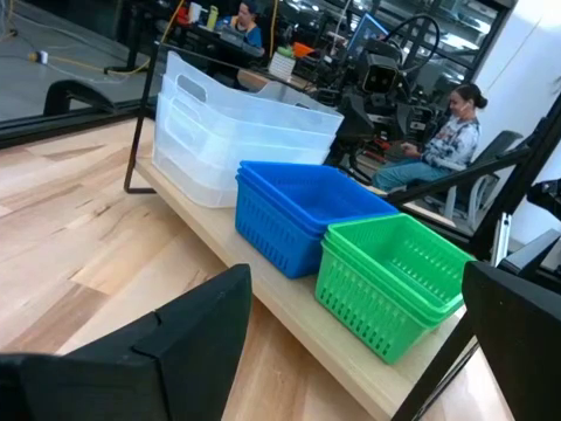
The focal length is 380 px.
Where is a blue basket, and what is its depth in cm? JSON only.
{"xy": [286, 244], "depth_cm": 34.6}
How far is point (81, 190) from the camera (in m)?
0.428
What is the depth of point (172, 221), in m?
0.446
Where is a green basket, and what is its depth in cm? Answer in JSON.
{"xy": [401, 299], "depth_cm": 27.4}
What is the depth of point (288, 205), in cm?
33.1
